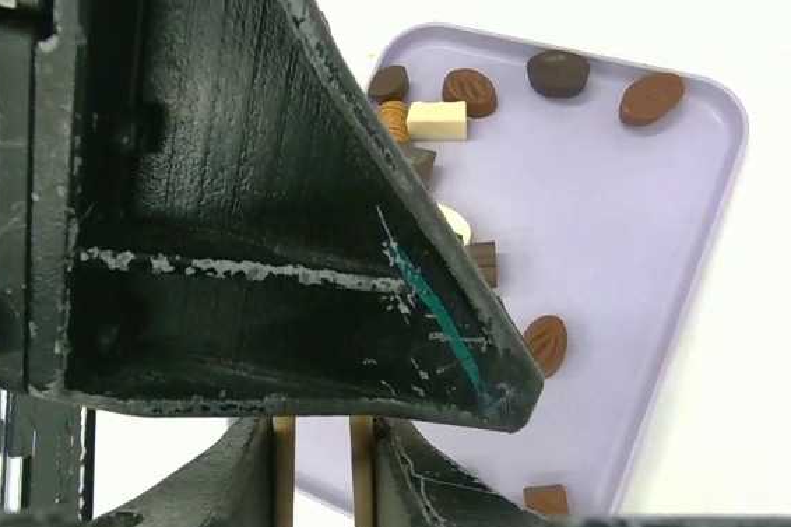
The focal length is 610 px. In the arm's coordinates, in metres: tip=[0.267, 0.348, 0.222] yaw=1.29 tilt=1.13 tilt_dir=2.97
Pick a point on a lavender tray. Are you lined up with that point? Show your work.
Lavender tray: pixel (607, 238)
Spot straight below the gripper: (323, 405)
Gap right in the picture ≈ 0.121 m
Gap up in the picture ≈ 0.116 m
Picture right, in the arm's axes = (cos(yaw), sin(yaw)) = (cos(1.29), sin(1.29)) = (0.277, 0.961)
Picture up, in the arm's axes = (-sin(yaw), cos(yaw)) = (-0.961, 0.277)
Move = gap right × picture right + gap up × picture up = 0.121 × (0.277, 0.961) + 0.116 × (-0.961, 0.277) = (-0.078, 0.148) m
Target = tip + move = (0.267, 0.348) + (-0.078, 0.148) = (0.189, 0.496) m
Length of the move = √((-0.078)² + 0.148²) = 0.167 m
Lined up (within 0.02 m)? 0.167 ≥ 0.02, so no
